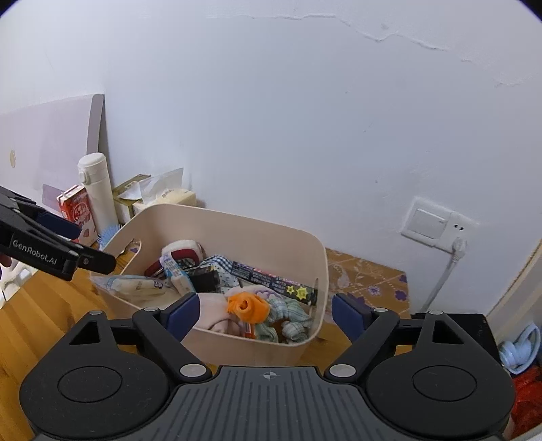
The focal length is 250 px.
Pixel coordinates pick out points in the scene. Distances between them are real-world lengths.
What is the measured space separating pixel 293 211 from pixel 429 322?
1.500 feet

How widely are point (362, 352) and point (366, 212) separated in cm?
44.8

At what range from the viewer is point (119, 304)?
0.240 m

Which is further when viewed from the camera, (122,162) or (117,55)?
(122,162)

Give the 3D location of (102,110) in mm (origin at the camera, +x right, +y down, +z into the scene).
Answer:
(-475, -331, 538)

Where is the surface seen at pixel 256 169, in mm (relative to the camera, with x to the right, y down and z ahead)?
(-28, -119, 504)

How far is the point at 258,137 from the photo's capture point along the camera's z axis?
46.9 cm

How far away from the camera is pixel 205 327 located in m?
0.252

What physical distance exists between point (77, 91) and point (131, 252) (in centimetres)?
59.5

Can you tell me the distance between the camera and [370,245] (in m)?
0.503

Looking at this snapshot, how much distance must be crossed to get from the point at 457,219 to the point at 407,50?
332 millimetres

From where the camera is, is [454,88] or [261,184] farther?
[261,184]

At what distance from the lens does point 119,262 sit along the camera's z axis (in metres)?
0.415

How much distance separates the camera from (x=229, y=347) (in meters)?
0.251

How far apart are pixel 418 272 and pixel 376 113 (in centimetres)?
35.6

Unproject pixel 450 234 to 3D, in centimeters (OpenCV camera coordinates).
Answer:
(36.8, 1.3, 42.4)

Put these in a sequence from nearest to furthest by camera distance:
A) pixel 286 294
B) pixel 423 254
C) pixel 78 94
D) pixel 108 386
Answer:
pixel 108 386
pixel 286 294
pixel 423 254
pixel 78 94

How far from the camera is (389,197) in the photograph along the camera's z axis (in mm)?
443

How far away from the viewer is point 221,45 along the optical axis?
0.392m

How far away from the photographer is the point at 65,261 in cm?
12.7

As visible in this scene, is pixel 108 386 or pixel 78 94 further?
pixel 78 94

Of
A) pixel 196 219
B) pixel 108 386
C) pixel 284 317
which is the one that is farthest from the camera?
pixel 196 219

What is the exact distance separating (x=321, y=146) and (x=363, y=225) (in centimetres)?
17.8
